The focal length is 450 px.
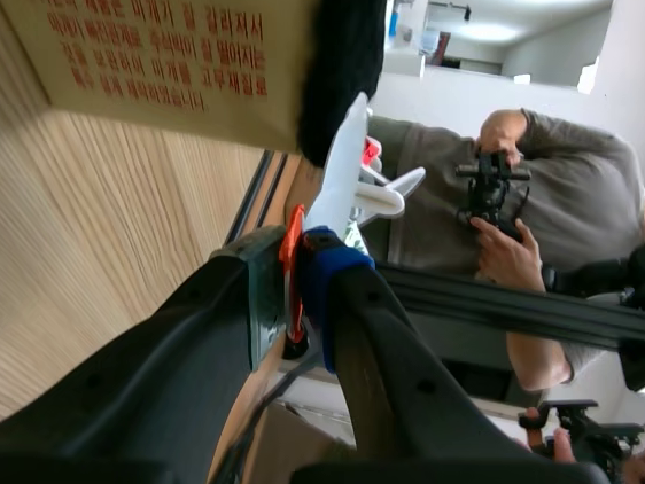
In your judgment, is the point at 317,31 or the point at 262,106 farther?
the point at 262,106

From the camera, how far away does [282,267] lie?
0.353 feet

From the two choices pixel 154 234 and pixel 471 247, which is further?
pixel 471 247

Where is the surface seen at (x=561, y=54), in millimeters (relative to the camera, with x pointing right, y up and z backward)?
(1280, 1004, -2302)

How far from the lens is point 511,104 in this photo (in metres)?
2.345

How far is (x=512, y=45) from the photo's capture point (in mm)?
2331

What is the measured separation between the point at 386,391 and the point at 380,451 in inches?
0.42

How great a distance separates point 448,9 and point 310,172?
222.9 cm

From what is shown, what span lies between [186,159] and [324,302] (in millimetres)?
223

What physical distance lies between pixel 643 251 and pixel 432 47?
73.01 inches

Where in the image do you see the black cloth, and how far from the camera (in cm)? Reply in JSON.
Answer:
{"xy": [349, 51], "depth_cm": 11.9}

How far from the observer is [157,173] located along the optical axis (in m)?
0.258

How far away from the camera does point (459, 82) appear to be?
7.746ft

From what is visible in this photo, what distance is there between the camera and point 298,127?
141 millimetres

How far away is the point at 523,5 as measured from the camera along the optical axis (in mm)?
2255

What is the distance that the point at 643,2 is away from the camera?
2067mm

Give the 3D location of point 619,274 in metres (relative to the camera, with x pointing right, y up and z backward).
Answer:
(0.602, -0.067, -0.881)

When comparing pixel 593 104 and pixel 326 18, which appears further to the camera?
pixel 593 104
